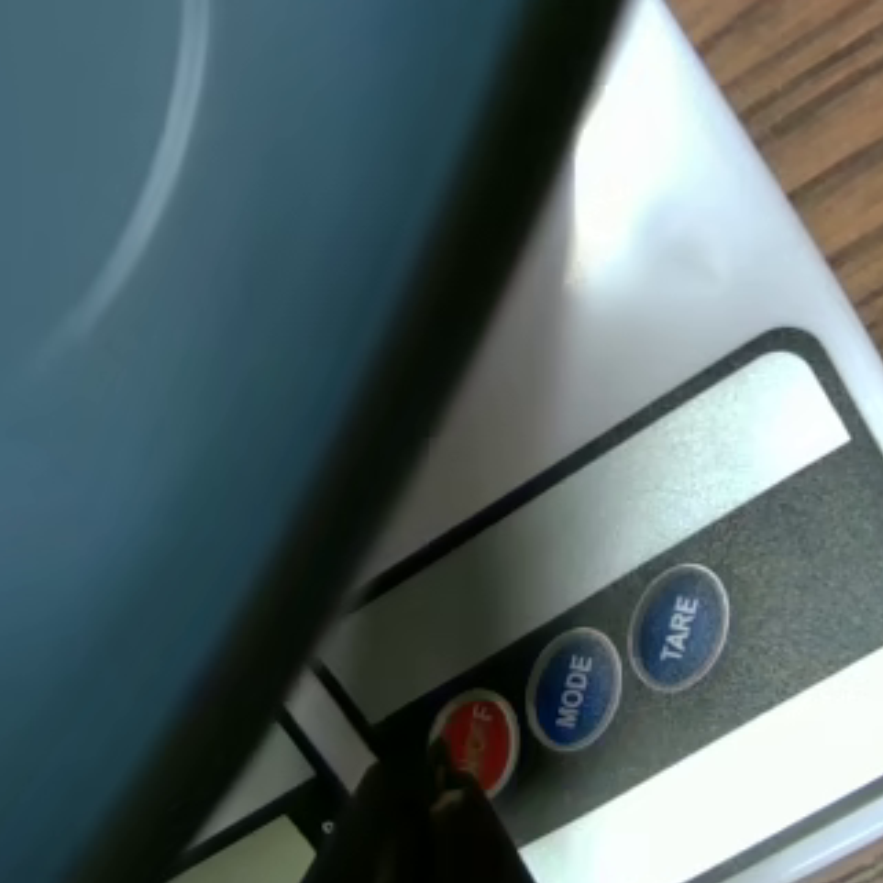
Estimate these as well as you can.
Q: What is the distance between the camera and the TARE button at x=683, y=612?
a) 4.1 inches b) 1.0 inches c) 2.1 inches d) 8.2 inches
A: a
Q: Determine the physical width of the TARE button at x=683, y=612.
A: 0.4 inches.
